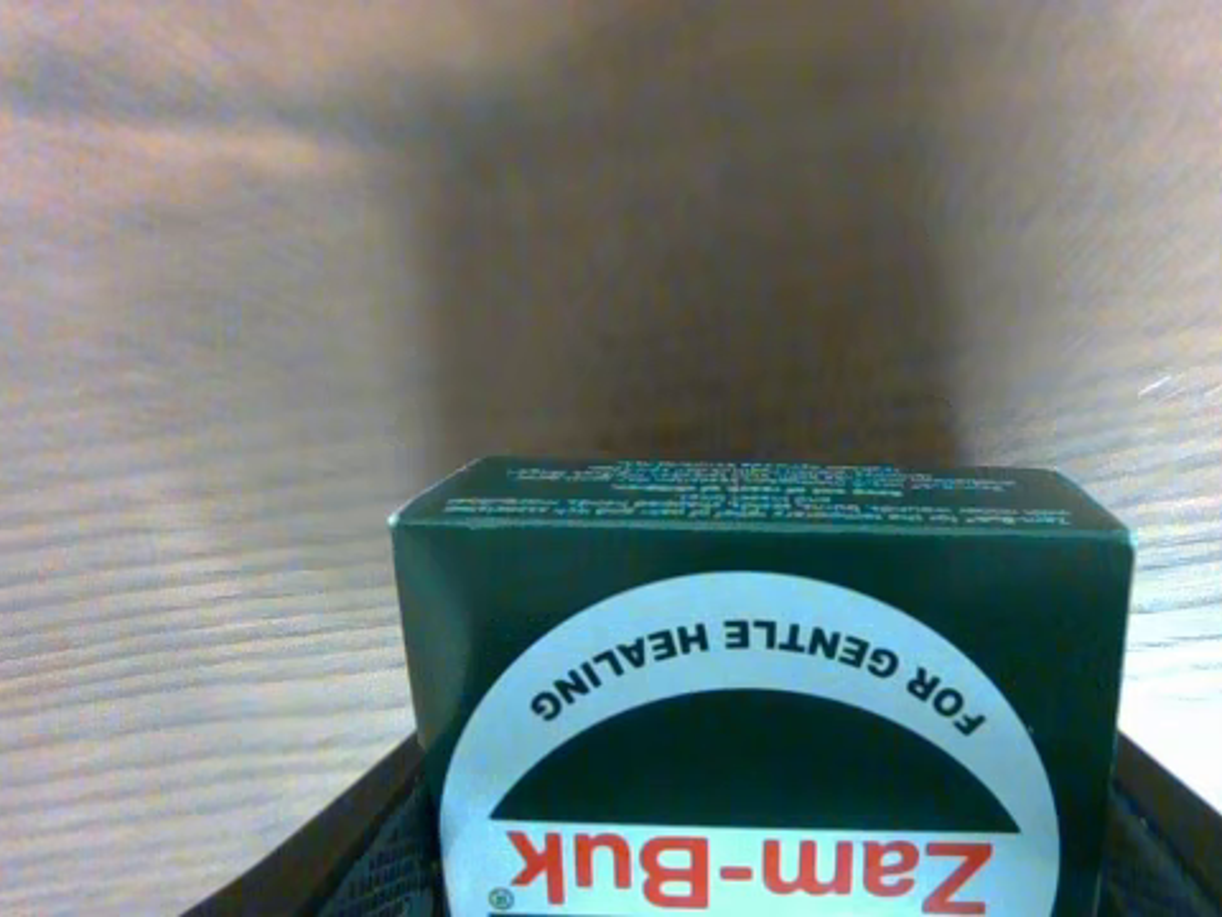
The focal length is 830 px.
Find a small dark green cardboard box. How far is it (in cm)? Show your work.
Position in the image: (767, 663)
Edge pixels: (414, 685), (1117, 691)
Size in pixels = √((1117 - 414)² + (691 - 685)²) = 703 px
True size ≈ 5.6 cm
Distance = focal length · true size / size in pixels = 830 · 5.6 / 703 = 6.6 cm
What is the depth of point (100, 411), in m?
0.116
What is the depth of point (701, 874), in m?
0.069
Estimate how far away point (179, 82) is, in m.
0.107
